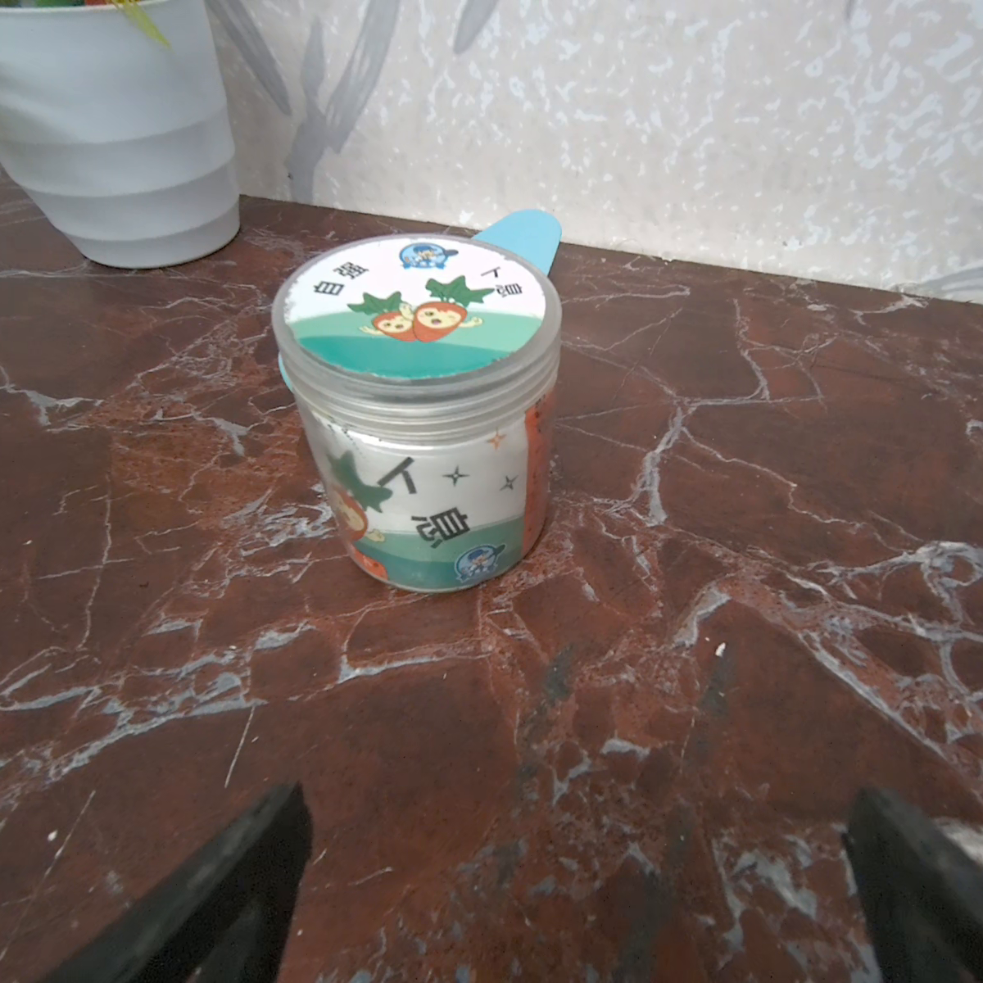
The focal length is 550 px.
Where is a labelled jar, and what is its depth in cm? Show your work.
Position in the image: (418, 427)
Edge pixels: (299, 409), (548, 417)
Apparent span = √((548 − 299)² + (417 − 409)²) = 249 px
True span ≈ 7.1 cm
Distance from the camera = focal length × true span ÷ apparent span = 550 × 7.1 ÷ 249 = 15.7 cm
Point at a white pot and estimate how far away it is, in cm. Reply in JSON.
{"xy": [102, 128], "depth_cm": 26.7}
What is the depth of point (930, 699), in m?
0.191
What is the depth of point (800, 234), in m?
0.406
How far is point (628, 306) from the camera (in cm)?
33.9
